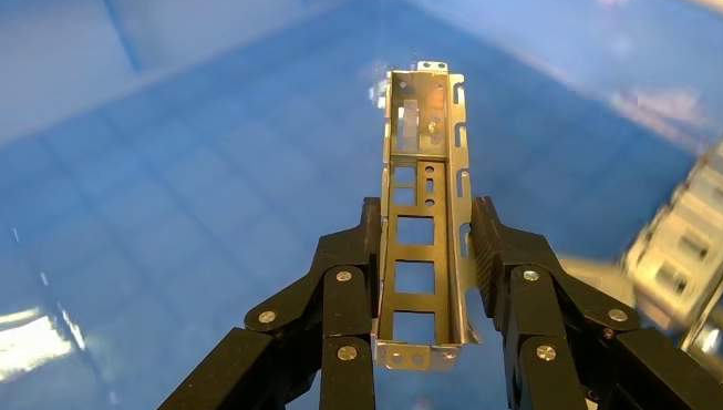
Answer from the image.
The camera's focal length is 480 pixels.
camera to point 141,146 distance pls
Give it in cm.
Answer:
roughly 25.9 cm
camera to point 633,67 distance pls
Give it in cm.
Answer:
roughly 25.6 cm
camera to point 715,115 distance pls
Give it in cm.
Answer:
roughly 23.5 cm
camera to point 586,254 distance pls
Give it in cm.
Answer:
roughly 21.0 cm
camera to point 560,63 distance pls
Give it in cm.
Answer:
roughly 28.9 cm
